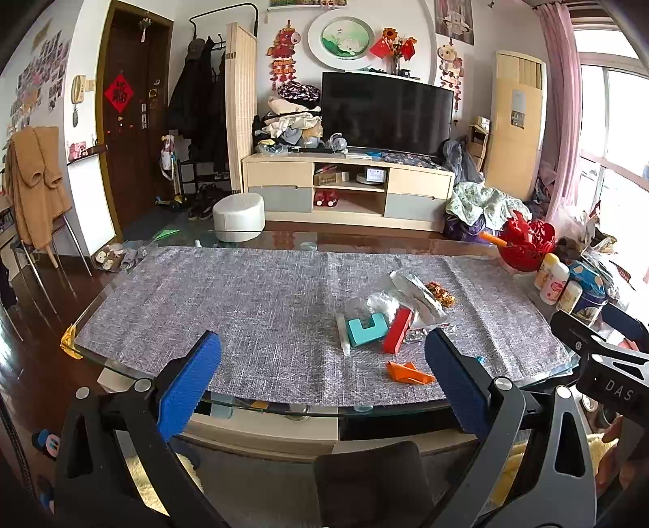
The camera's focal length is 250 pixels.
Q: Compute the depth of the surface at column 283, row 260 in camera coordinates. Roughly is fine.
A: approximately 587 millimeters
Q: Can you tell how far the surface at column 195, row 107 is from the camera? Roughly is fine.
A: approximately 1587 millimeters
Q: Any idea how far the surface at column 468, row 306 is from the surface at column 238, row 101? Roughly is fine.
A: approximately 1686 millimeters
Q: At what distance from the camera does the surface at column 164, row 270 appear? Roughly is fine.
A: approximately 526 millimeters
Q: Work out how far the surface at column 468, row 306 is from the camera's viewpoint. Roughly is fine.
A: approximately 456 millimeters
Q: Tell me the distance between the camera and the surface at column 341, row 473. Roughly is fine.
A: approximately 310 millimeters
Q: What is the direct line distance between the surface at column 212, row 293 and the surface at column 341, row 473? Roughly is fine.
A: approximately 420 millimeters
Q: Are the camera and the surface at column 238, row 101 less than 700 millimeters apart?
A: no
